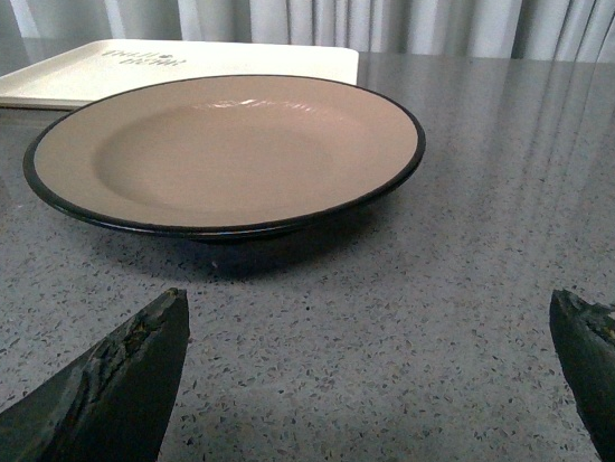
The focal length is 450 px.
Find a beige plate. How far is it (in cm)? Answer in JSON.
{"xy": [228, 147], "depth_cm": 31.0}
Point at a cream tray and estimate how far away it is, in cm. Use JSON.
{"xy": [133, 67], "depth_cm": 58.2}
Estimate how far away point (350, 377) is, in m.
0.172
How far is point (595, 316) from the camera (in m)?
0.087
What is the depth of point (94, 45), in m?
0.648
